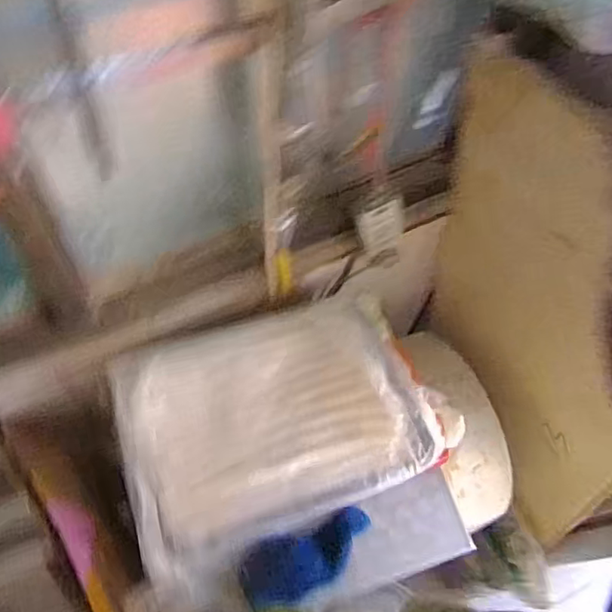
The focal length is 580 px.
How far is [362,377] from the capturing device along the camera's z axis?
783 millimetres

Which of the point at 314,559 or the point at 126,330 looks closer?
the point at 314,559

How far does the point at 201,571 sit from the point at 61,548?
0.187 meters

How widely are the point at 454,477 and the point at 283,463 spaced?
1.066 feet

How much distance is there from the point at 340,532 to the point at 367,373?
0.210 m

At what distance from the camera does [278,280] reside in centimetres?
89.2

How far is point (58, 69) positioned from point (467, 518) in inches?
33.65

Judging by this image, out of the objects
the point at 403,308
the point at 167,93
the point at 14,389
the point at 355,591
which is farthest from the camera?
the point at 403,308

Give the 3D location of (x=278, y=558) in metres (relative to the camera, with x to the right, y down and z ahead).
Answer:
(-0.035, 0.321, 0.717)

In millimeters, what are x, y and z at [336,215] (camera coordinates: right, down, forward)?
(41, -127, 846)

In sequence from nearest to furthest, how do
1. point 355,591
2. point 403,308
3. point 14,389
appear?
point 355,591 < point 14,389 < point 403,308

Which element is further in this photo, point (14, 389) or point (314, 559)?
point (14, 389)

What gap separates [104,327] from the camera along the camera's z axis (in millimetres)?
838

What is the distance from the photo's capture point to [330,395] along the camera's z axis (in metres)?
0.778

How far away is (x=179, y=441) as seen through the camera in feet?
2.421

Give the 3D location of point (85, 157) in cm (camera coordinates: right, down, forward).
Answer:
(-26.4, -17.7, 67.5)

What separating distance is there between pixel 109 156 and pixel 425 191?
0.528 meters

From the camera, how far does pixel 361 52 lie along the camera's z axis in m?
0.694

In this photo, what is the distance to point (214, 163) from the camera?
0.771 m

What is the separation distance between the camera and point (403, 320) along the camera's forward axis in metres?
1.237

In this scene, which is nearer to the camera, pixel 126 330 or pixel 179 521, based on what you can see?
pixel 179 521

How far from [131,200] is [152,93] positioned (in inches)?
5.76

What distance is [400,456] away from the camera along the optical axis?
748 mm
